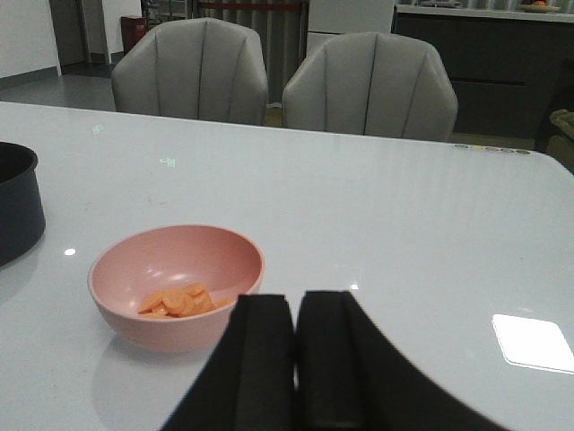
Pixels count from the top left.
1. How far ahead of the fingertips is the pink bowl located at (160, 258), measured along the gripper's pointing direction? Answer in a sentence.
For the fingertips to be even with the pink bowl located at (160, 258), the arm must advance 10.5 inches.
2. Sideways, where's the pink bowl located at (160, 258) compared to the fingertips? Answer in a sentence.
The sideways correction needed to align the end effector with the pink bowl located at (160, 258) is 4.7 inches left.
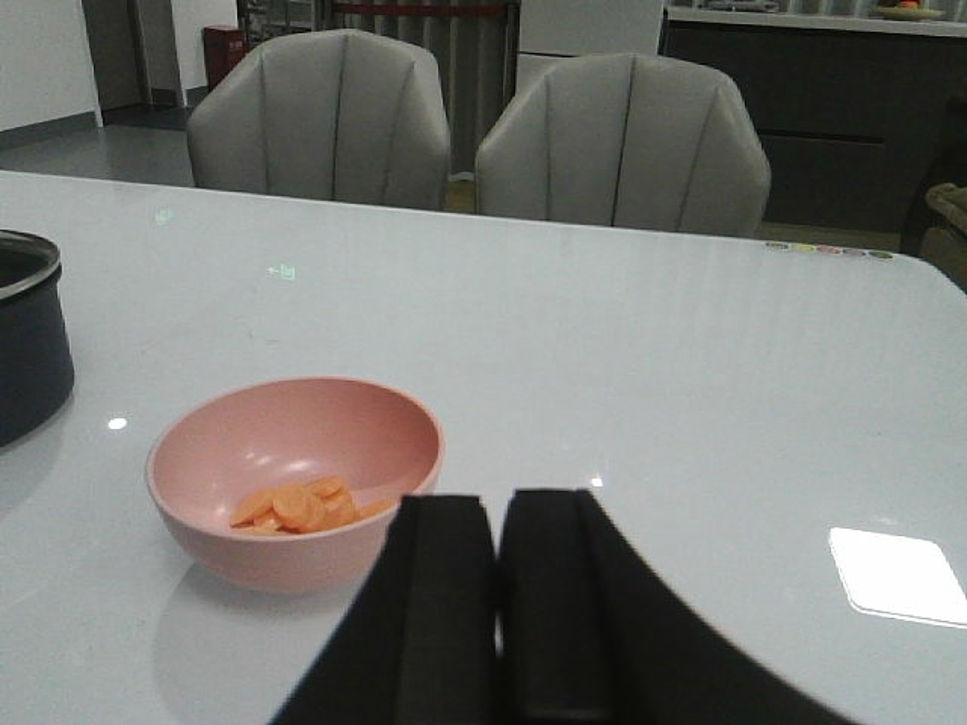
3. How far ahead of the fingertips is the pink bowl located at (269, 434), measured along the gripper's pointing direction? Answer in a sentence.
For the fingertips to be even with the pink bowl located at (269, 434), the arm must advance 10.5 inches.
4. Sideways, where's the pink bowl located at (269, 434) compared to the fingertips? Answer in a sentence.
The sideways correction needed to align the end effector with the pink bowl located at (269, 434) is 4.7 inches left.
